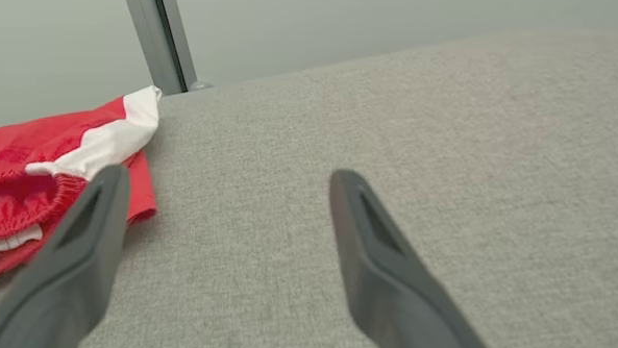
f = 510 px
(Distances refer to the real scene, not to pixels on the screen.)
Q1. Can you measure pixel [456, 8] to pixel [504, 343]?
A1. About 58.8 cm.

Q2. Give the depth of pixel [608, 150] relative to the camera.
A2. About 28.6 cm.

Q3. Give me the depth of pixel [528, 13].
A3. About 71.2 cm.

